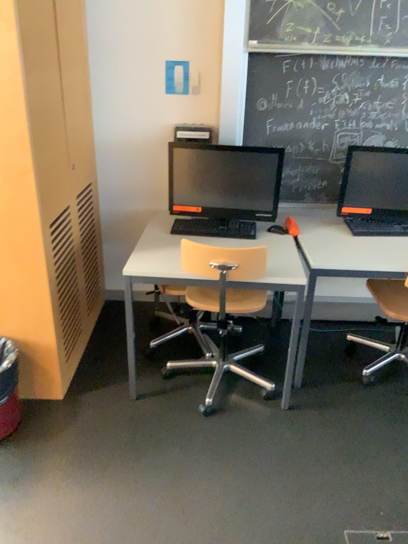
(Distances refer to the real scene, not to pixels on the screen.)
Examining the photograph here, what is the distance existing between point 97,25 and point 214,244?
4.93 ft

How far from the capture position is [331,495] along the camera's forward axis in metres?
1.81

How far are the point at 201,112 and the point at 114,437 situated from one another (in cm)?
186

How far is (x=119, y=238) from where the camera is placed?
10.0ft

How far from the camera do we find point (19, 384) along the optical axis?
2180 millimetres

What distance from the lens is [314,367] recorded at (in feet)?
8.34

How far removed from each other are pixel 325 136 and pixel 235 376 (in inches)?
57.3

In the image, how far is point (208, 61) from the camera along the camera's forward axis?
2.58m

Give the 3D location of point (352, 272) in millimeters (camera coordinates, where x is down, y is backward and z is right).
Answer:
(28, -2102, 696)

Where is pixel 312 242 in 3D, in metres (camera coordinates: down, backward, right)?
(-0.12, -2.35, 0.57)

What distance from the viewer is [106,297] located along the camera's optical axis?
10.6ft

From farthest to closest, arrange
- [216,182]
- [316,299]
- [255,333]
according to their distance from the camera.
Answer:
1. [316,299]
2. [255,333]
3. [216,182]

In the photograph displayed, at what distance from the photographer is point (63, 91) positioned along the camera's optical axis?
2.15 meters

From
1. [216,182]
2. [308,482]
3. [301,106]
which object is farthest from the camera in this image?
[301,106]

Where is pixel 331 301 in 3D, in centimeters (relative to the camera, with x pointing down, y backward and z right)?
(25, -317, 90)

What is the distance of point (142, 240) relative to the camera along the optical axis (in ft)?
7.46

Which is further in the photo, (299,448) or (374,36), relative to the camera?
(374,36)

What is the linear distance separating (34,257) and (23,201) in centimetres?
25

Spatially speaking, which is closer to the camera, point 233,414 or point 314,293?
point 233,414

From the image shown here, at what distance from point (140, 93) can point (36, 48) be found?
0.99 meters

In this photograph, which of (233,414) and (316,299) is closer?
(233,414)

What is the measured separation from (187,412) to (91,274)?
103cm

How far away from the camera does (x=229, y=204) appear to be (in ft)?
7.94
